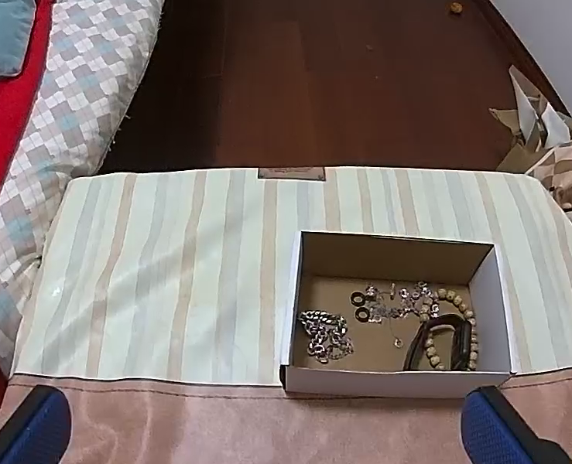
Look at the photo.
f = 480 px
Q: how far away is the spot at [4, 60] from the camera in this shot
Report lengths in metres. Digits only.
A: 0.567
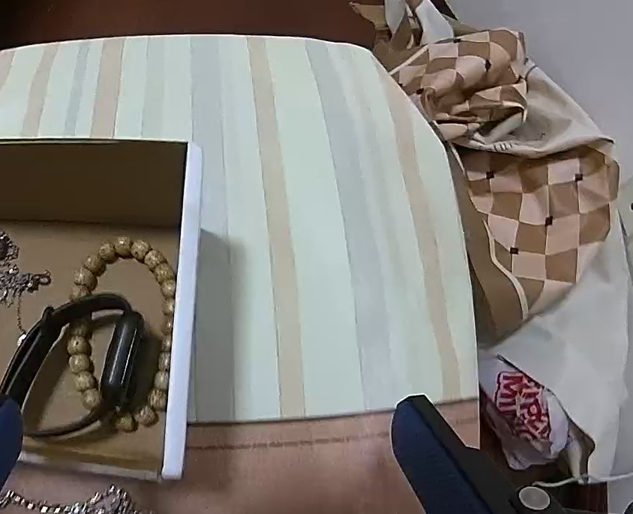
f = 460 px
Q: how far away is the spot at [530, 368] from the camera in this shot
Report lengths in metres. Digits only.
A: 0.557
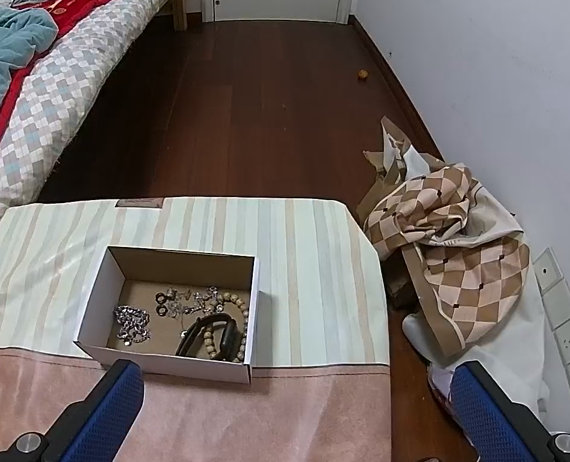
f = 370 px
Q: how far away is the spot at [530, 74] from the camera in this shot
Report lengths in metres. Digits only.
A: 0.687
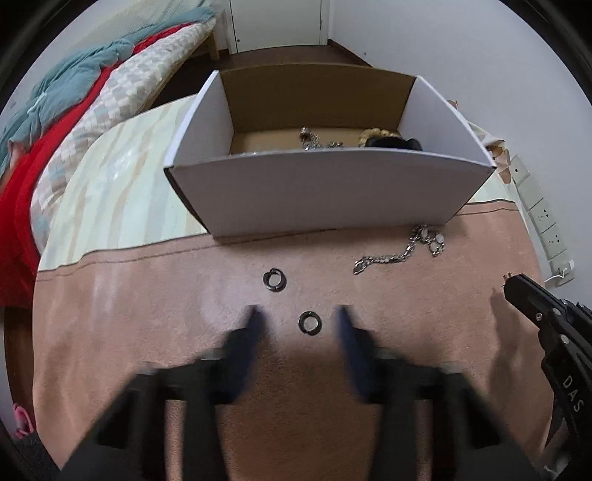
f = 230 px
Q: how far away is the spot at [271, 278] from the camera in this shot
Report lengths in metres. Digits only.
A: 0.136
